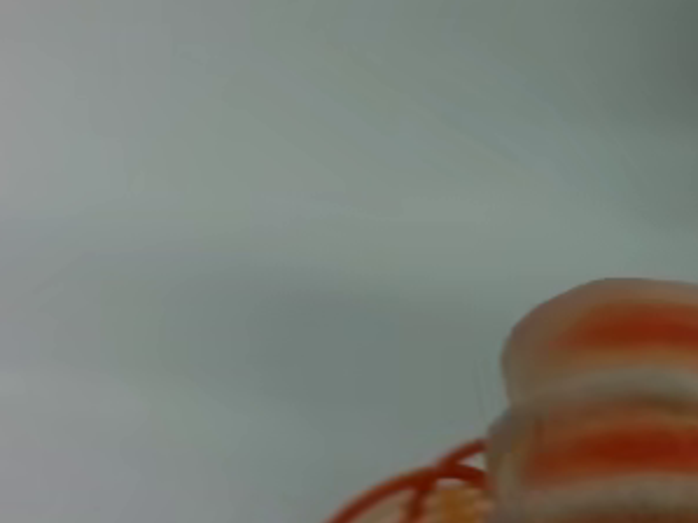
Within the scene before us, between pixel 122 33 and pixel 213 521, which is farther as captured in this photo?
pixel 122 33

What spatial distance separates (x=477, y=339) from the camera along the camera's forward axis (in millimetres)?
366

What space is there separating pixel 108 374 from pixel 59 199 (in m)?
0.067

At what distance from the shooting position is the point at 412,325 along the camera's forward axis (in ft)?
1.220

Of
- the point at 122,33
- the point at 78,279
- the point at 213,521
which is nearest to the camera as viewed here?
the point at 213,521

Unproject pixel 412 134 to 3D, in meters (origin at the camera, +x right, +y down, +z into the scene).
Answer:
(0.018, -0.037, 0.412)

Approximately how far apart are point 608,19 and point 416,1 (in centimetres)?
6.0

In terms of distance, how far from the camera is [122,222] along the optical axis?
1.348ft

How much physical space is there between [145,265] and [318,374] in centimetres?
6.5

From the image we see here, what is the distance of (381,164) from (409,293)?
4.7 cm

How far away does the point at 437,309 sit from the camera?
1.226 feet

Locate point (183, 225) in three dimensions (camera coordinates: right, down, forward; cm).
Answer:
(-4.7, -1.0, 40.7)

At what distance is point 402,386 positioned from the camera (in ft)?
1.185

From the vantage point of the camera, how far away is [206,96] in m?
0.436

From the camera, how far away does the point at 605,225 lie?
38.0 centimetres

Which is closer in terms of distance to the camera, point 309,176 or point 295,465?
point 295,465

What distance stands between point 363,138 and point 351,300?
0.189ft

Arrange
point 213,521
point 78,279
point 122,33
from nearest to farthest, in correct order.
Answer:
1. point 213,521
2. point 78,279
3. point 122,33

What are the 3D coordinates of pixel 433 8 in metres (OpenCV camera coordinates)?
(0.026, -0.078, 0.442)

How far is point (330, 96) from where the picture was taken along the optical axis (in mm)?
427

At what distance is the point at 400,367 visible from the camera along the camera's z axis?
0.364 metres

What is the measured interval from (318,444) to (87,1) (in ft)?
0.628

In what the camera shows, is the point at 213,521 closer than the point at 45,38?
Yes
